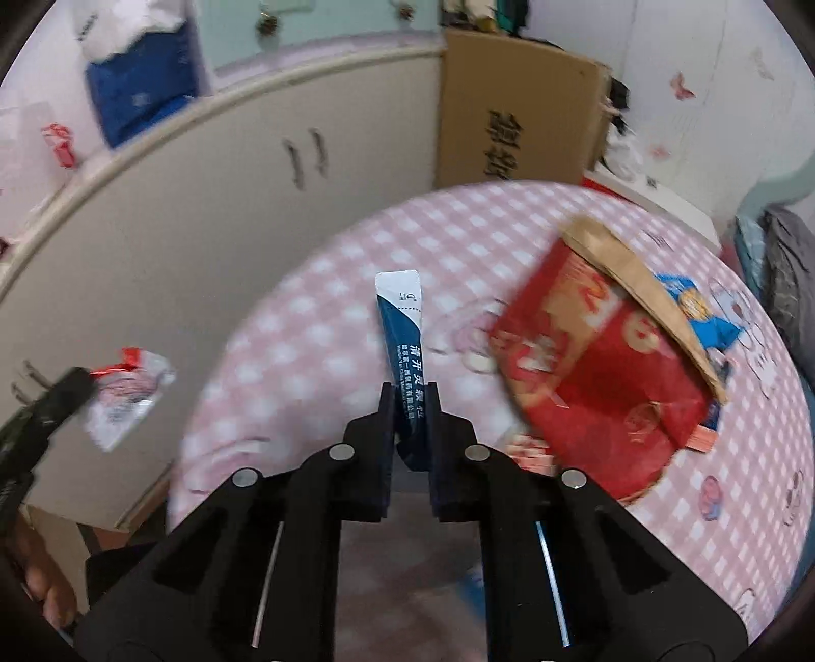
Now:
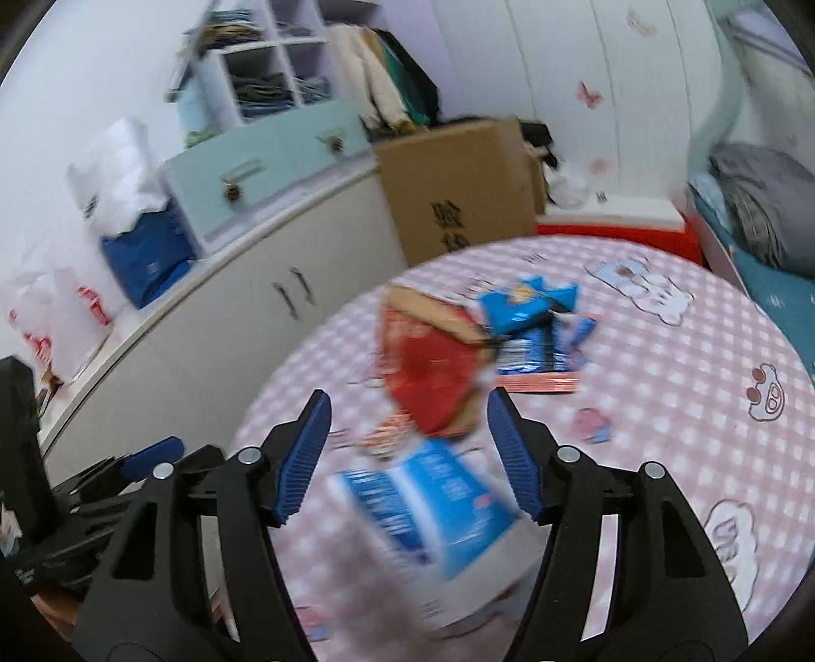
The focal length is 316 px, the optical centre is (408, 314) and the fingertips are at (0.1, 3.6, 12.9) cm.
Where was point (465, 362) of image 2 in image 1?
[694, 418]
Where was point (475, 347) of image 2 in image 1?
[709, 399]
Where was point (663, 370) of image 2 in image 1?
[757, 450]
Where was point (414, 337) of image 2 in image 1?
[635, 347]
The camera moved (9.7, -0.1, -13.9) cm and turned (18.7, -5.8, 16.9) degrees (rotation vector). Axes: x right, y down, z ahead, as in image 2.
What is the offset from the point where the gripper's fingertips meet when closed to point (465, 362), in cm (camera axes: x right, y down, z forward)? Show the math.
In image 1: (694, 418)
Lens distortion: too large to triangulate
Estimated depth ≈ 19.7 cm
Right of the camera = (x − centre x) × depth / focal length = (465 − 408) × 19.7 / 316 = 3.6 cm
Down from the camera = (y − centre y) × depth / focal length = (362 − 314) × 19.7 / 316 = 3.0 cm
Offset = (right, down, depth) − fingertips = (3.6, 3.0, 19.7) − (0.1, 3.6, 12.9) = (3.5, -0.6, 6.8) cm
Between the fingers? no
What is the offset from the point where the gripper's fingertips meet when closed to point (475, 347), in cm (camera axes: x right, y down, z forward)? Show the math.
In image 1: (709, 399)
Lens distortion: too large to triangulate
Estimated depth ≈ 19.6 cm
Right of the camera = (x − centre x) × depth / focal length = (475 − 408) × 19.6 / 316 = 4.2 cm
Down from the camera = (y − centre y) × depth / focal length = (347 − 314) × 19.6 / 316 = 2.0 cm
Offset = (right, down, depth) − fingertips = (4.2, 2.0, 19.6) − (0.1, 3.6, 12.9) = (4.1, -1.6, 6.7) cm
Between the fingers? no
